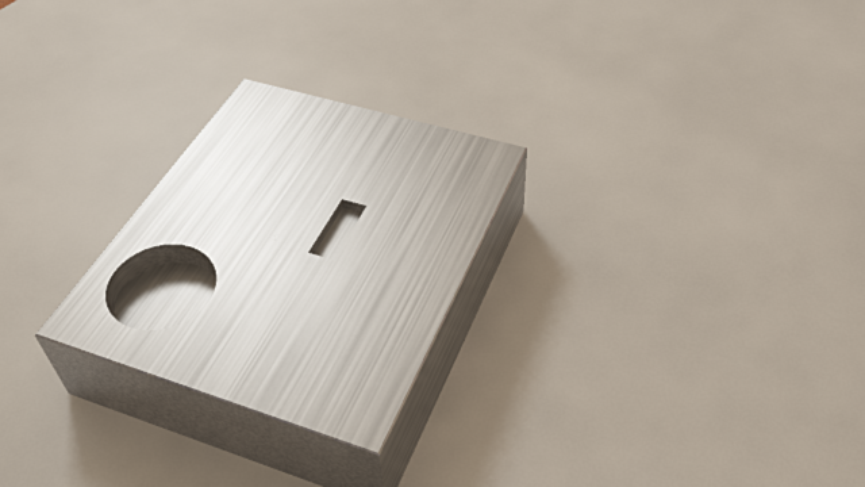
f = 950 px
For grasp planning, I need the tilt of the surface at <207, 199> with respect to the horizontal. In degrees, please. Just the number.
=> 0
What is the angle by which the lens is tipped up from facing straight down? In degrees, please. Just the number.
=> 41
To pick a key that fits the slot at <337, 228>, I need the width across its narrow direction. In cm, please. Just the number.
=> 0.9
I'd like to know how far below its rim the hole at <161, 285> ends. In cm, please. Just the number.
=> 0.9
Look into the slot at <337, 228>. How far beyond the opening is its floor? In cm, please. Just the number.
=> 0.4
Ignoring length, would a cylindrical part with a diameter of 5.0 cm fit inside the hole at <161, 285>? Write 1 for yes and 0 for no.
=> 0
